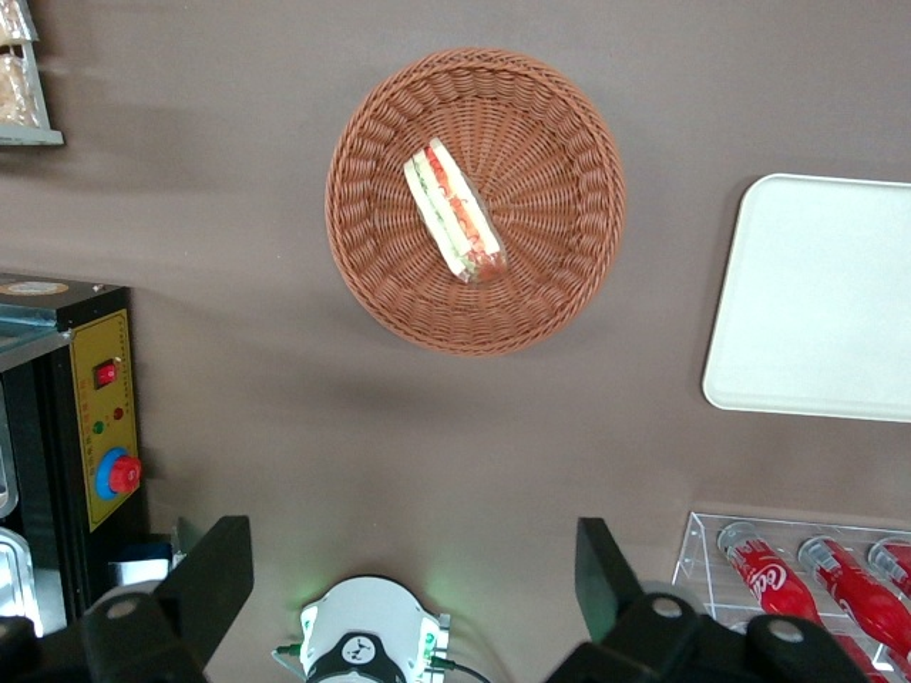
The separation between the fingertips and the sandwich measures 38 centimetres.
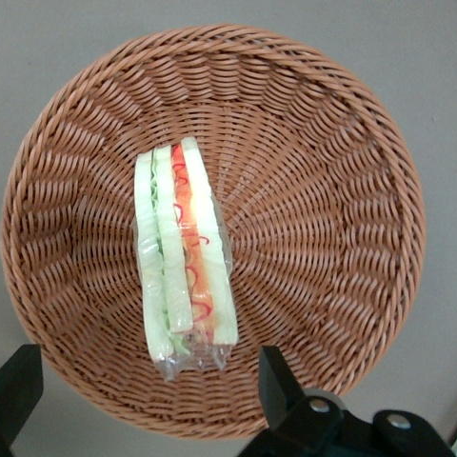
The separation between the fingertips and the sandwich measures 5 centimetres.
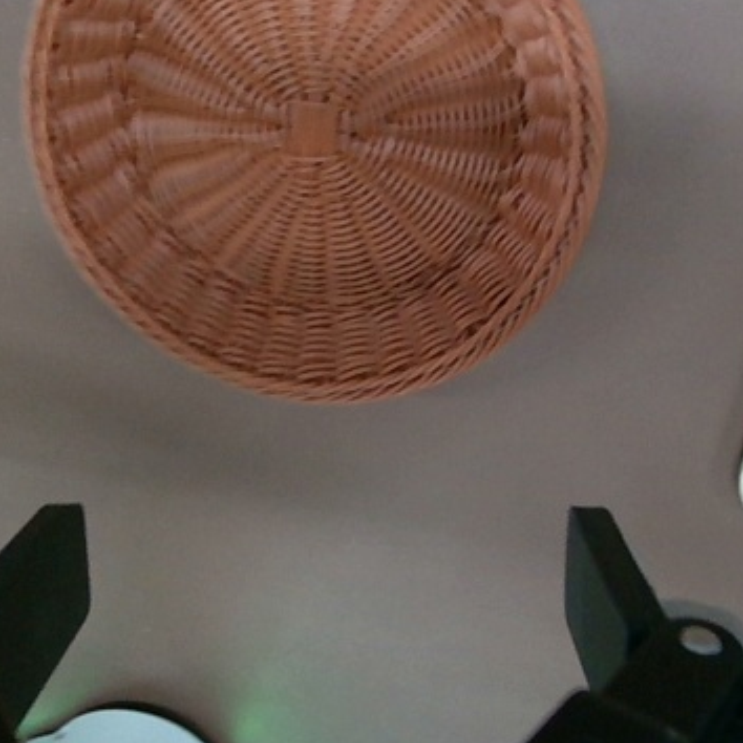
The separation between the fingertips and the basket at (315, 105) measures 31 centimetres.
